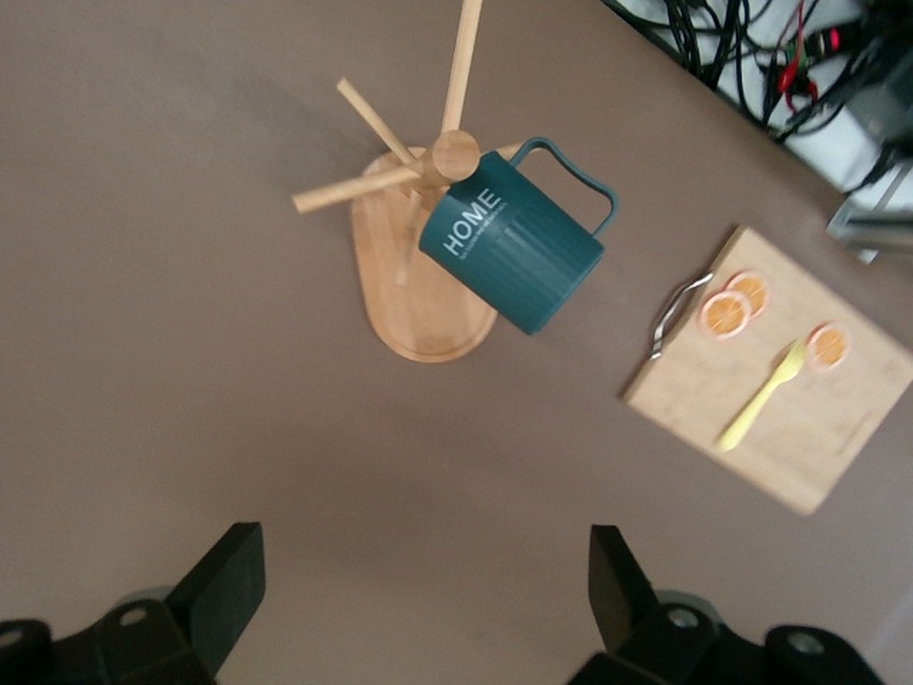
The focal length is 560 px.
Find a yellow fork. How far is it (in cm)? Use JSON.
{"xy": [759, 400], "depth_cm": 66.5}
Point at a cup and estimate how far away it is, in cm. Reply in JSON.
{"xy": [512, 244], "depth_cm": 32.7}
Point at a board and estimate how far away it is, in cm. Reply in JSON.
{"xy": [840, 427], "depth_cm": 70.5}
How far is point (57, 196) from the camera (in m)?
0.501
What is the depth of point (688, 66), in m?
0.576
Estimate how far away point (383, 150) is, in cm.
54.1
